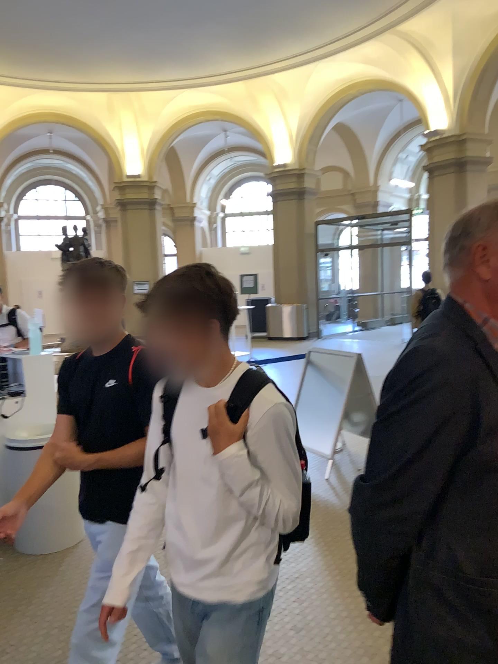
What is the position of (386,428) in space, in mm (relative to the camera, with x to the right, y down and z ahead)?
(258, 185, 1046)

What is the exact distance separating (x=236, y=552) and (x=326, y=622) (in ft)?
4.91

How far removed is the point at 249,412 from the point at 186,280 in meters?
0.36

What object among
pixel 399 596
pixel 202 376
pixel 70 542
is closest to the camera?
pixel 399 596

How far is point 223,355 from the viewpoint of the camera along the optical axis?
57.1 inches

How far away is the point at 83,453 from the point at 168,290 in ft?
2.55

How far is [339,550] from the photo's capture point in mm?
3221

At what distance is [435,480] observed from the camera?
40.7 inches

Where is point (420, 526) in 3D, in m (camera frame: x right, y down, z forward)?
(0.33, 0.38, 1.07)

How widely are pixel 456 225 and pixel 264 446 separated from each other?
663mm

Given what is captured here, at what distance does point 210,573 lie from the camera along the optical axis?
1433 mm

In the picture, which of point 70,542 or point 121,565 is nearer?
point 121,565

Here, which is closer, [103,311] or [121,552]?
[121,552]

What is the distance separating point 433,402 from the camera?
1.00 m

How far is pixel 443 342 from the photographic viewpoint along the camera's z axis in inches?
40.1

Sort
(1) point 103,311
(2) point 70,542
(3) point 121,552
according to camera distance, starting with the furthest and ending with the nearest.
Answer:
(2) point 70,542 > (1) point 103,311 > (3) point 121,552

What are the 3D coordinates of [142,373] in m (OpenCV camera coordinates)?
(-0.35, 0.14, 1.81)

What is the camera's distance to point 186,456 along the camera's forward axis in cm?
148

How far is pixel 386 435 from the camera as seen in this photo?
3.42 ft

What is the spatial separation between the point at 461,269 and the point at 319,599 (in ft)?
7.28

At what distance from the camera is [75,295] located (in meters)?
1.79

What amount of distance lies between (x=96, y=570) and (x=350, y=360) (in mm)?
3185

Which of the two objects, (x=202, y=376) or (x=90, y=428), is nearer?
(x=202, y=376)
